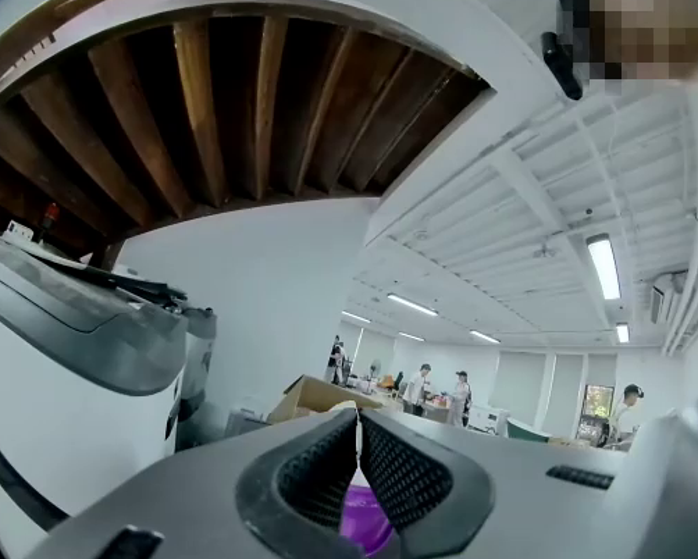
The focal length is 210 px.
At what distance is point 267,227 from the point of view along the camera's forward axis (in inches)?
58.66

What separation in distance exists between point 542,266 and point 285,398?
9.736 feet

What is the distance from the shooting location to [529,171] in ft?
3.86

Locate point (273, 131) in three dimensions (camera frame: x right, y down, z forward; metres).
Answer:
(-0.420, -0.841, 1.043)

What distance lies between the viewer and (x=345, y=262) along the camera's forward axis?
170.6 centimetres

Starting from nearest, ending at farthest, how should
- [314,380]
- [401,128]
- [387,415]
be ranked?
[387,415] < [314,380] < [401,128]

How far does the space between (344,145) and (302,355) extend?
1.43m

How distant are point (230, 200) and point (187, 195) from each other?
0.30 m

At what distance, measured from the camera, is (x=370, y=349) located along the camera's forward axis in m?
5.54

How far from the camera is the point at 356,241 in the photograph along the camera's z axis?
5.855ft

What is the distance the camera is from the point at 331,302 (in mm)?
1602

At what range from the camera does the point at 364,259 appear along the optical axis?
334.3 cm

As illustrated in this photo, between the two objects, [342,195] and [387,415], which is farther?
[342,195]

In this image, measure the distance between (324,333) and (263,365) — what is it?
0.50 meters

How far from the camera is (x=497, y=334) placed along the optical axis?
441.3 cm

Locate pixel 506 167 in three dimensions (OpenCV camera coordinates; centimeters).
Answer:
(99.3, -74.6, 109.5)

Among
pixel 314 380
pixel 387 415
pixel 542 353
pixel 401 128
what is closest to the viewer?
pixel 387 415

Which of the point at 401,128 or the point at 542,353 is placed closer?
the point at 401,128

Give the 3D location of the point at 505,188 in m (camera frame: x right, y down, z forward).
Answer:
(1.254, -0.775, 1.430)

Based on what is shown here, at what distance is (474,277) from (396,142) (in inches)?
93.59

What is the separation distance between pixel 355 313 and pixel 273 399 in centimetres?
393.8

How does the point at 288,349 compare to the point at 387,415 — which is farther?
the point at 288,349

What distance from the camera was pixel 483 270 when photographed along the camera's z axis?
261.6cm
